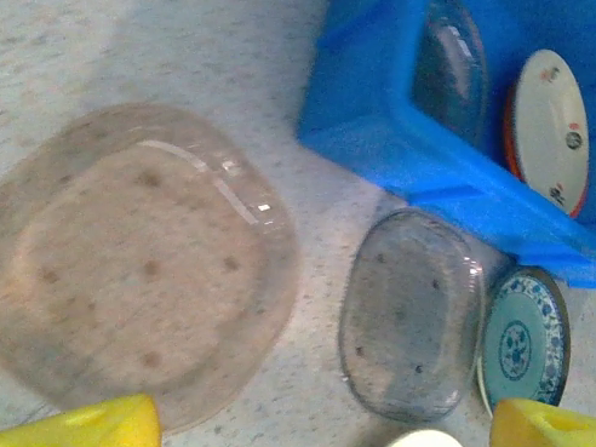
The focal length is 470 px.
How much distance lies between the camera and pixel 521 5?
0.422 metres

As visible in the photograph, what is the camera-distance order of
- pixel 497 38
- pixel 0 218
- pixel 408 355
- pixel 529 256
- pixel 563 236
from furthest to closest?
1. pixel 497 38
2. pixel 529 256
3. pixel 408 355
4. pixel 563 236
5. pixel 0 218

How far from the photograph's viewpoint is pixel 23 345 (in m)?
0.204

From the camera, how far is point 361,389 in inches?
12.24

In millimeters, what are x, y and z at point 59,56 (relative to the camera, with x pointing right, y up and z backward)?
(-109, 76, -223)

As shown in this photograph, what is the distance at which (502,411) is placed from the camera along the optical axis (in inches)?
3.38

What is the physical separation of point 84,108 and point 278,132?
0.352 ft

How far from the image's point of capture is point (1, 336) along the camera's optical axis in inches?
7.86

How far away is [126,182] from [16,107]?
55 mm

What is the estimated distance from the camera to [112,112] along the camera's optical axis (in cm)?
23.4

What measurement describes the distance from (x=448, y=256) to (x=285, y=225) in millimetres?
158

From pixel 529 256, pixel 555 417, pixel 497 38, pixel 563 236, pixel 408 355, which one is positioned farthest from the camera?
pixel 497 38

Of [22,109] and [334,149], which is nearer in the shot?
[22,109]

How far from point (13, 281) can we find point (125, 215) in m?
0.056

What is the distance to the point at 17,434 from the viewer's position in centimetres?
7.3

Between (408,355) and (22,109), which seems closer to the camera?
(22,109)

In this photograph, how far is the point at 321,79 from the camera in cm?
28.3

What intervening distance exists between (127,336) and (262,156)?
12.4cm

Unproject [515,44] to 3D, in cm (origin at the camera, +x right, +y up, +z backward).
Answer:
(20.4, 16.8, -43.9)

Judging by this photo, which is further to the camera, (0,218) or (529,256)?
(529,256)

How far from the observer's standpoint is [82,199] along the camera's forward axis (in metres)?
0.223

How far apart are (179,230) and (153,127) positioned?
54 millimetres

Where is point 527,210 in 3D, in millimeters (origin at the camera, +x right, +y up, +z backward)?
(136, 8, -273)
